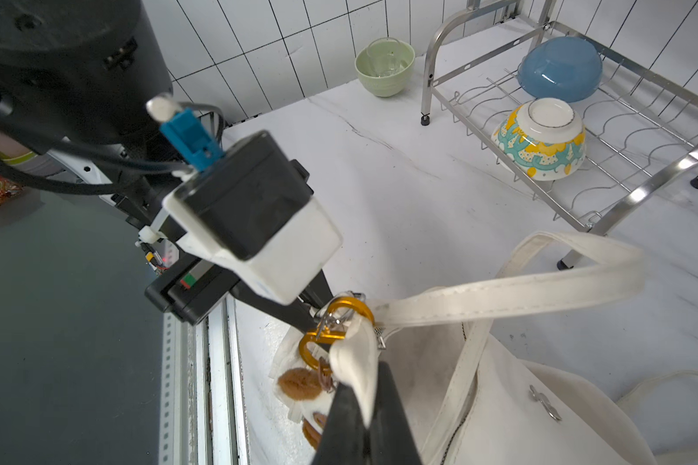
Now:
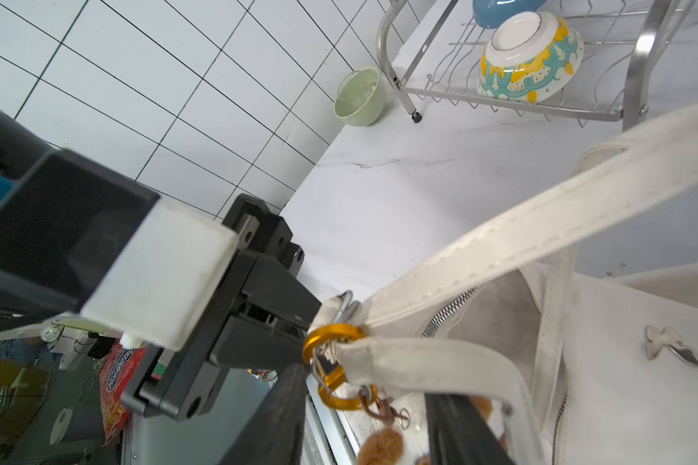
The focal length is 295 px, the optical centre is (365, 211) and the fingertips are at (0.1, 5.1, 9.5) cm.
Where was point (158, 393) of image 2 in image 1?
[185, 299]
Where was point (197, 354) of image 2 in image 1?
[224, 282]
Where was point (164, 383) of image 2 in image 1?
[191, 293]
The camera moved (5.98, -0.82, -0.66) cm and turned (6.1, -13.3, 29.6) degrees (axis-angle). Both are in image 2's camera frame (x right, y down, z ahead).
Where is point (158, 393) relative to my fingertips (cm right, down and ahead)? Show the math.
Same point in image 1: (185, 299)
Lens distortion: small
Without the rotation = (185, 299) rotated by (-6.1, 13.3, -29.6) degrees = (329, 383)
Parallax in x = 329 − 158 = 171 px
Pixels from centre = 329 − 365 = -36 px
Depth = (focal length × move right − pixels from centre × move ahead) / parallax = (295 × 5.98 − (-36) × (-0.66)) / 171 = (1764.1 − 23.76) / 171 = 1740.34 / 171 = 10.2 cm
Right of the camera ≈ -7.1 cm
Down from the camera ≈ 5.9 cm
From the fingertips = (right, down, depth) − fingertips = (-7.1, 5.9, 10.2) − (0.1, 5.1, 9.5) = (-7.2, 0.8, 0.7) cm
Would closing now pinch that exact spot? no
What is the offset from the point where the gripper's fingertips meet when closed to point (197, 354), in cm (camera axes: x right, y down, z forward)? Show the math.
Same point in image 1: (224, 282)
Lens distortion: small
Without the rotation = (224, 282) rotated by (-6.1, 13.3, -29.6) degrees = (353, 352)
Parallax in x = 353 − 197 = 156 px
Pixels from centre = 353 − 365 = -12 px
Depth = (focal length × move right − pixels from centre × move ahead) / parallax = (295 × 5.98 − (-12) × (-0.66)) / 156 = (1764.1 − 7.92) / 156 = 1756.18 / 156 = 11.3 cm
Right of the camera ≈ -6.4 cm
Down from the camera ≈ 5.1 cm
From the fingertips = (right, down, depth) − fingertips = (-6.4, 5.1, 11.3) − (0.1, 5.1, 9.5) = (-6.5, 0.0, 1.8) cm
Would closing now pinch that exact spot? no
